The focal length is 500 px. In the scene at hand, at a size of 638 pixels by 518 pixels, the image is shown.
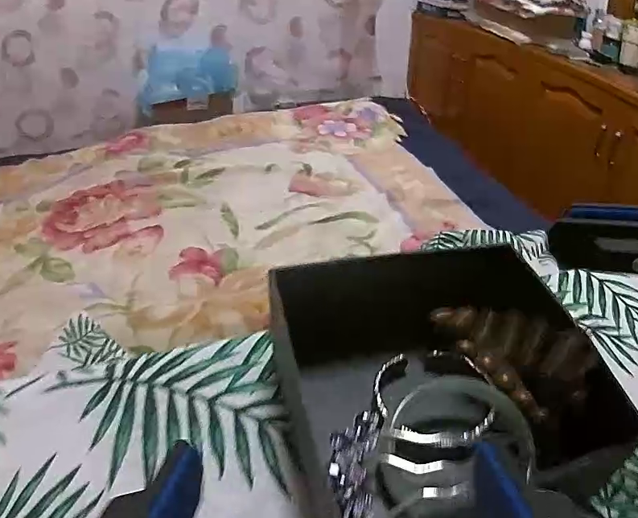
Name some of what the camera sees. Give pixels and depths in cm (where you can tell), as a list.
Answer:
- black box (446, 289): 24.8 cm
- brown bead bracelet (518, 353)
- jeweled hair comb (353, 470): 18.2 cm
- palm-leaf cloth (19, 450): 20.0 cm
- silvery bangle (438, 417)

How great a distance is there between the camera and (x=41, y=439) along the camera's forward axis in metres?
0.206

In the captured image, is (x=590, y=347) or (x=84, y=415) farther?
(x=84, y=415)

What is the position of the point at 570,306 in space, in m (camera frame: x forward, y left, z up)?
(0.296, -0.165, -0.028)

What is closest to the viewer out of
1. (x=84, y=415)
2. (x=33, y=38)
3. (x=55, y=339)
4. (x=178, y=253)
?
(x=84, y=415)

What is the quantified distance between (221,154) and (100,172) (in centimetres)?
29.7

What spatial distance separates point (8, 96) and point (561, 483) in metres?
2.059

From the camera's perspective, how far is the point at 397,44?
2087mm

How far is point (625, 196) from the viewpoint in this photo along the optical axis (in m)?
1.212

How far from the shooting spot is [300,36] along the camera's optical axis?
188.9 centimetres

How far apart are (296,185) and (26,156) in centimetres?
77.8

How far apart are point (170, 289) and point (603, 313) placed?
60.8 centimetres

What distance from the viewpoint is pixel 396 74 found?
2.164 metres

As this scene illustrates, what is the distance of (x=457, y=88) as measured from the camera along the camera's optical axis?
1872mm

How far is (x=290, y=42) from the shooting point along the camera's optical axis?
6.211ft

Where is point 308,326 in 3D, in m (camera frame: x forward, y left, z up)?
(0.237, 0.005, -0.033)

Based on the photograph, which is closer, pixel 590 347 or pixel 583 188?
pixel 590 347

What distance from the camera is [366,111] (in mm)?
1368
